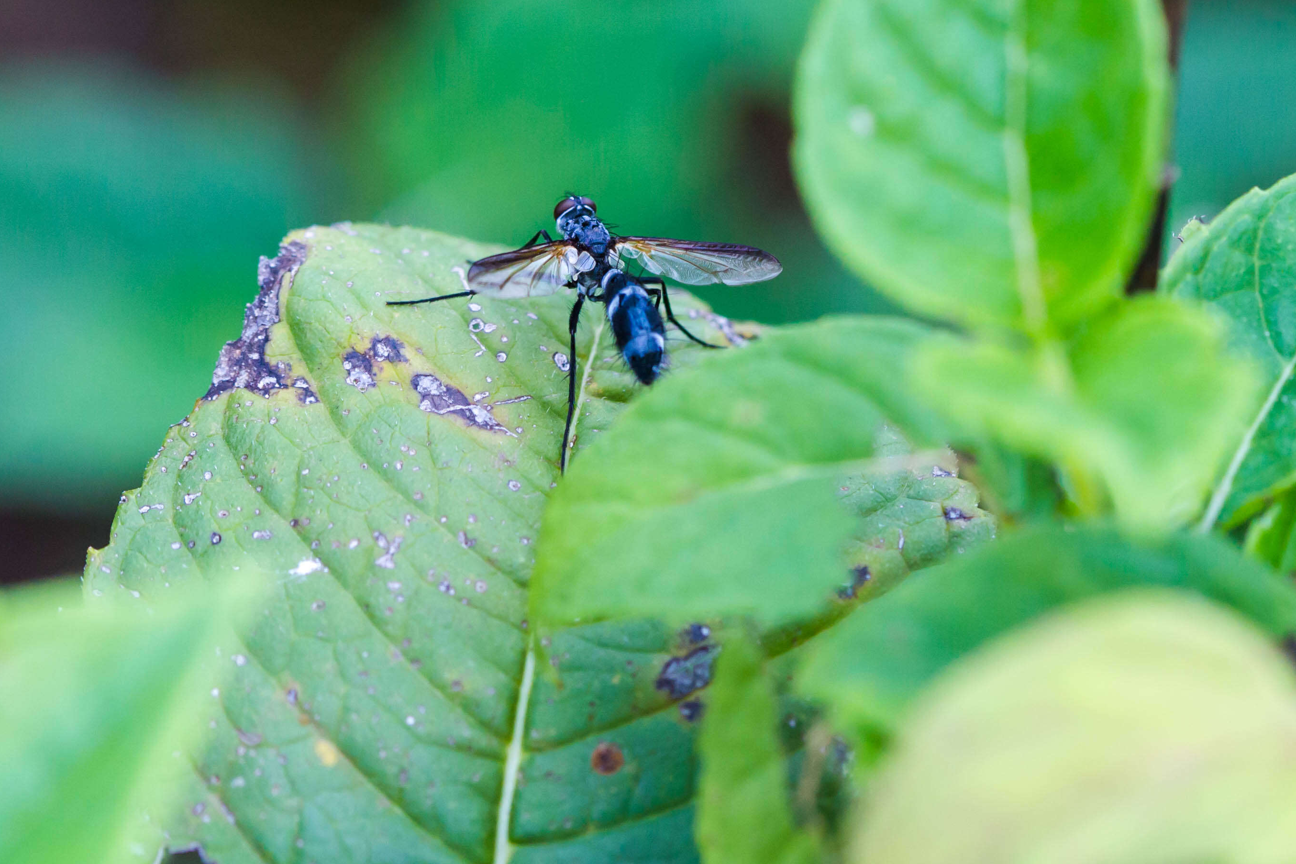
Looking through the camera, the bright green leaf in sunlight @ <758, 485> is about 8.1 cm away.
